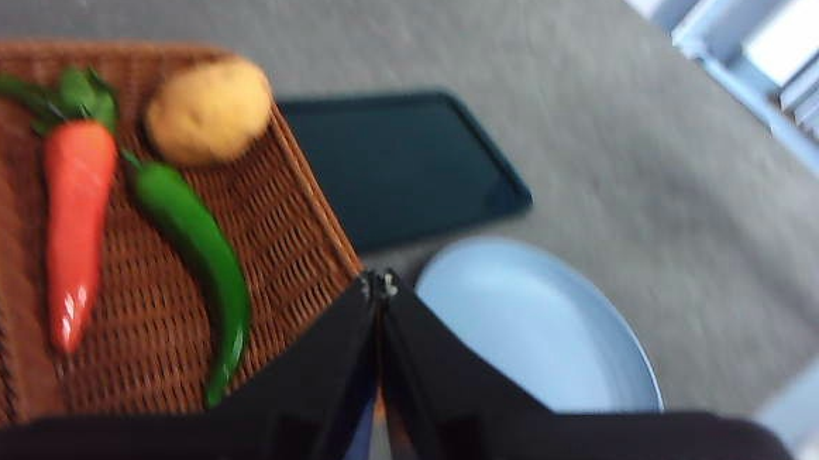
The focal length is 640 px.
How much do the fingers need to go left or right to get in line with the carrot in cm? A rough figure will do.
17 to the left

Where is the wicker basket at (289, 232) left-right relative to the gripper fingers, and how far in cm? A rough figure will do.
6 to the left

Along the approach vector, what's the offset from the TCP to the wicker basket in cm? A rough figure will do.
27

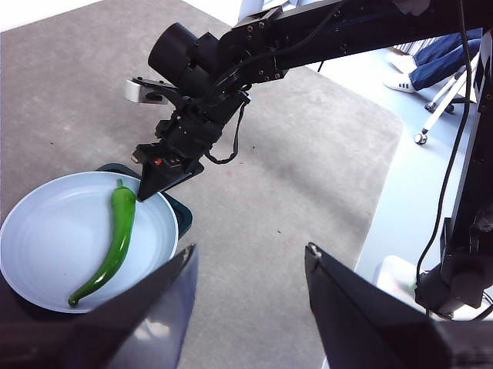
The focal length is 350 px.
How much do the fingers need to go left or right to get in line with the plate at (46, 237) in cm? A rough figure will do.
26 to the left

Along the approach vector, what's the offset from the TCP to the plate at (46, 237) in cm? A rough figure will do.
28

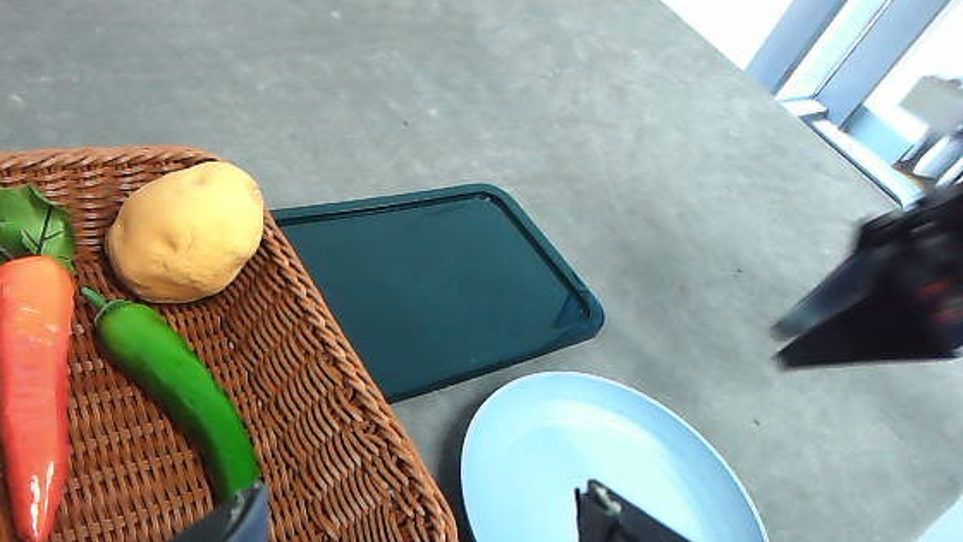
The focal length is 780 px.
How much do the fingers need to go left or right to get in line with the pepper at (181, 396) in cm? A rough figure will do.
12 to the left

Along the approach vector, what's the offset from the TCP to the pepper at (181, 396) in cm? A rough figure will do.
25

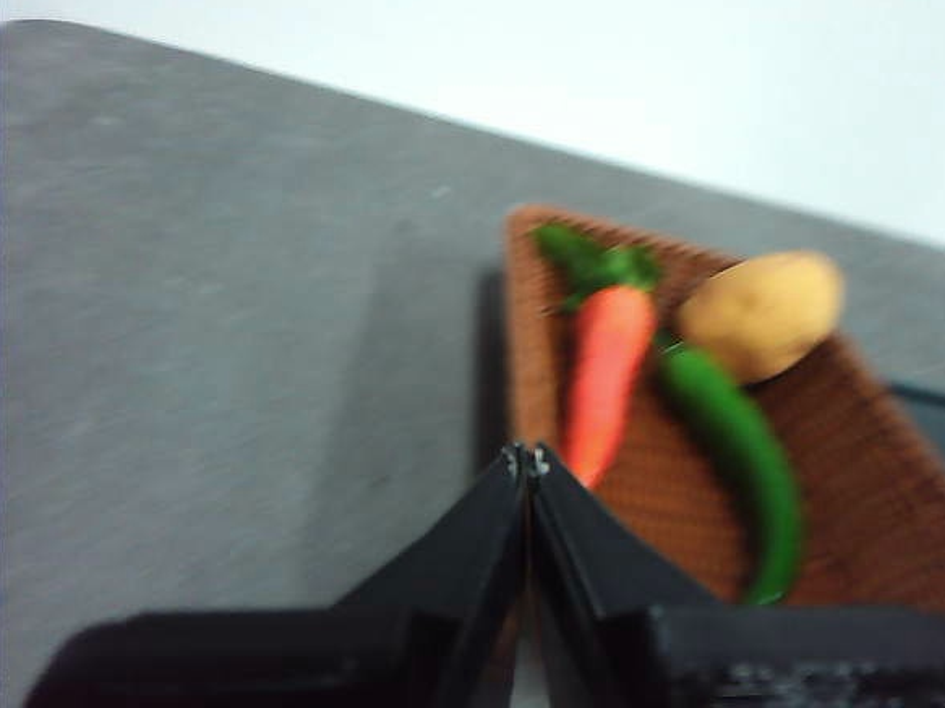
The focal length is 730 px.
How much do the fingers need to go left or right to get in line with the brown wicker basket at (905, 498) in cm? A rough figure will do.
16 to the right

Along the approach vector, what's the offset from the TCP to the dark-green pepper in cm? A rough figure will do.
19

